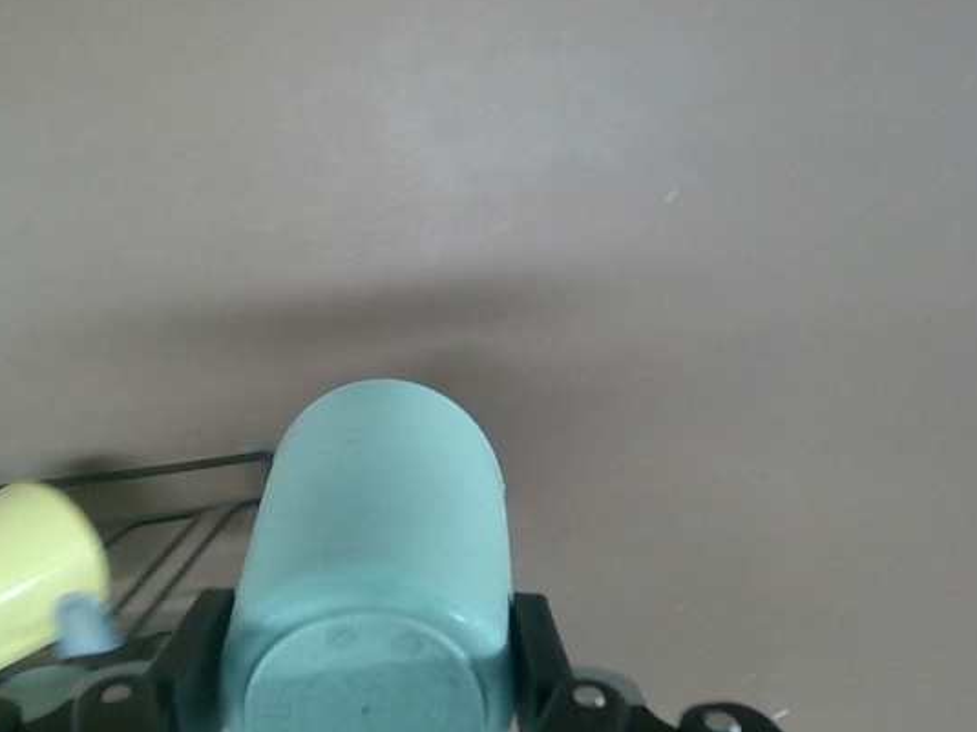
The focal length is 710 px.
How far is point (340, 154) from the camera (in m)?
0.368
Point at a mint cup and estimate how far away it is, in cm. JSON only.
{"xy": [369, 678], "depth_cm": 12.7}
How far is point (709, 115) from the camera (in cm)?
36.0
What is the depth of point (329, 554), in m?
0.134
